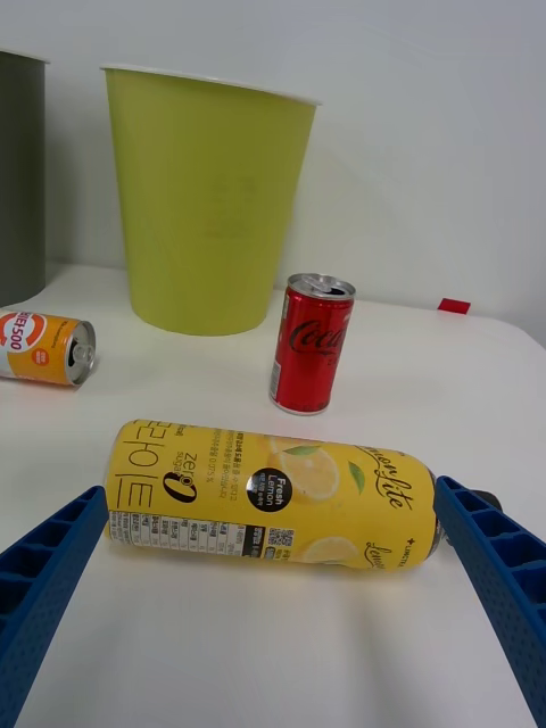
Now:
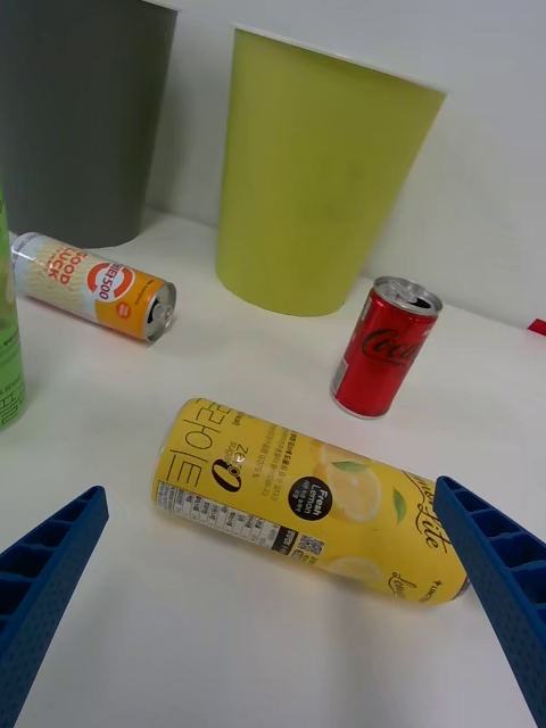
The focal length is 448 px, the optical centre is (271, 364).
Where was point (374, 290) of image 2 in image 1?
[290, 288]
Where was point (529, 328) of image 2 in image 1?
[439, 307]
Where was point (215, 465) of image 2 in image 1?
[166, 479]
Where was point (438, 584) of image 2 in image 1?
[411, 542]
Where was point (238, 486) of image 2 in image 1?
[194, 495]
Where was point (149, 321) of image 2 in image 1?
[70, 364]
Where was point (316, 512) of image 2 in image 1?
[279, 501]
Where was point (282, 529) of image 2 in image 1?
[249, 528]
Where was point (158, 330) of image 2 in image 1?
[83, 372]
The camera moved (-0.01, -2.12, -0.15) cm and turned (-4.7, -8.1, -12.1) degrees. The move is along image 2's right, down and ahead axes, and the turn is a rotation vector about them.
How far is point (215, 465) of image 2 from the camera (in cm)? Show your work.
Same point in image 1: (166, 479)
Lens distortion: small
Without the rotation = (166, 479) rotated by (4.7, 8.1, 12.1) degrees = (215, 421)
Parallax in y = 421 − 465 = -44 px
Pixels from centre = 421 − 364 = 57 px
Depth = (focal length × move down − pixels from centre × move ahead) / parallax = (448 × (-2.12) − 57 × (-0.15)) / (-44) = (-949.76 − (-8.55)) / (-44) = -941.21 / (-44) = 21.4 cm
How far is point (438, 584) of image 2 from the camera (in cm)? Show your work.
Same point in image 1: (411, 542)
Lens distortion: small
Without the rotation = (411, 542) rotated by (4.7, 8.1, 12.1) degrees = (440, 541)
Parallax in y = 541 − 584 = -43 px
Pixels from centre = 541 − 364 = 177 px
Depth = (focal length × move down − pixels from centre × move ahead) / parallax = (448 × (-2.12) − 177 × (-0.15)) / (-43) = (-949.76 − (-26.55)) / (-43) = -923.21 / (-43) = 21.5 cm
